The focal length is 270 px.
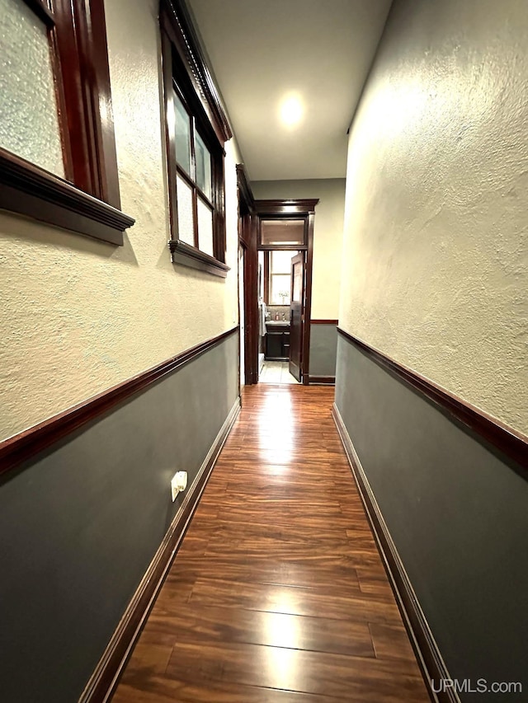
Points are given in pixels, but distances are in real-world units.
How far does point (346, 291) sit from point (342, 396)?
97 cm

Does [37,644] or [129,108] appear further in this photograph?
[129,108]

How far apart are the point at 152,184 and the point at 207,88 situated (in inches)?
41.1

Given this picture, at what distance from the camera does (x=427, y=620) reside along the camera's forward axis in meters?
0.90

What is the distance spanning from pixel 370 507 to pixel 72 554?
1.40m

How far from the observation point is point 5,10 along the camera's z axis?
0.56m

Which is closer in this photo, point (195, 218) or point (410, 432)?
point (410, 432)

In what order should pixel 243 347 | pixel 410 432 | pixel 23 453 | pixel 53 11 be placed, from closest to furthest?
1. pixel 23 453
2. pixel 53 11
3. pixel 410 432
4. pixel 243 347

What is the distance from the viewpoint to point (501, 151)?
65cm

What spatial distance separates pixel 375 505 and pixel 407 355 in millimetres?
872

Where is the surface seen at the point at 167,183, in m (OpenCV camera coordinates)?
(-0.43, -0.74, 1.18)

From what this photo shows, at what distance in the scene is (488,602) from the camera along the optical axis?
656 mm

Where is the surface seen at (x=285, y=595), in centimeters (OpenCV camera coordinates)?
(9, 103, 113)

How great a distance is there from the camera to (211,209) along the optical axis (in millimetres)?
2094

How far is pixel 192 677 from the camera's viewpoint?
878 mm

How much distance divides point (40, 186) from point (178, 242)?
2.26 ft

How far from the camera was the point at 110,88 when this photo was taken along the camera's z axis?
0.80 metres

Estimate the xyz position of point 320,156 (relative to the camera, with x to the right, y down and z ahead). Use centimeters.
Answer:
(63, -217, 297)

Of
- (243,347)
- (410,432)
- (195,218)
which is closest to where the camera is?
(410,432)

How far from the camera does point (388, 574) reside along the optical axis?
120cm

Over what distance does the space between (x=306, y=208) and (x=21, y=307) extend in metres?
3.67

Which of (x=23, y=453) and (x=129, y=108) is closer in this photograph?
(x=23, y=453)

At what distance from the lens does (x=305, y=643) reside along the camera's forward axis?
3.19 feet
